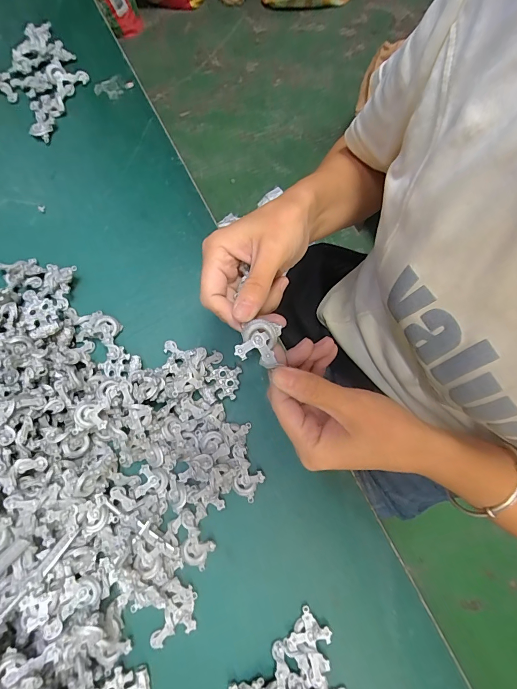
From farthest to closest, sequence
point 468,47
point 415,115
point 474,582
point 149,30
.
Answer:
1. point 149,30
2. point 474,582
3. point 415,115
4. point 468,47

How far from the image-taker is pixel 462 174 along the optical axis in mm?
220

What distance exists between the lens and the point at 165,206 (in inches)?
15.40

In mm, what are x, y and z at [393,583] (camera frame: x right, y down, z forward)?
(118, 210, 312)

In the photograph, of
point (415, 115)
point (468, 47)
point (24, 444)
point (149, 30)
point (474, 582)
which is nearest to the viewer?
point (468, 47)

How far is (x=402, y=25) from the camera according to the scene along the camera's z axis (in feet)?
4.83

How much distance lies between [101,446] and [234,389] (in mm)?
134

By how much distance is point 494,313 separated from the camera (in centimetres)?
23.3

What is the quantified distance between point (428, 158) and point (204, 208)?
0.23 m

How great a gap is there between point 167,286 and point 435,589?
41.38 inches

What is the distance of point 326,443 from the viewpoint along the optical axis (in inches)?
8.52

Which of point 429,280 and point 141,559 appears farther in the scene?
point 141,559

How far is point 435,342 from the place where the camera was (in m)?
0.27

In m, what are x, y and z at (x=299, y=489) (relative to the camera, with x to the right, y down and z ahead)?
(0.039, 0.136, 0.335)

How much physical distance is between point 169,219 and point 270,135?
1.12 m

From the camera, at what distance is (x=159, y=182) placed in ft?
1.30

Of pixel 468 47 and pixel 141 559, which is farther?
pixel 141 559

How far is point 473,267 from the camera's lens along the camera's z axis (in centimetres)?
23.4

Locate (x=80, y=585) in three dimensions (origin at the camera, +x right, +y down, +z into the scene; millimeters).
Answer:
(-144, 194, 286)

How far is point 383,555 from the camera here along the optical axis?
1.038 feet

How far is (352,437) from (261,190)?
4.008ft

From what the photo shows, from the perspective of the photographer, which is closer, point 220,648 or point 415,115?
point 415,115

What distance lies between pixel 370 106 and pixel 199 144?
1165 millimetres
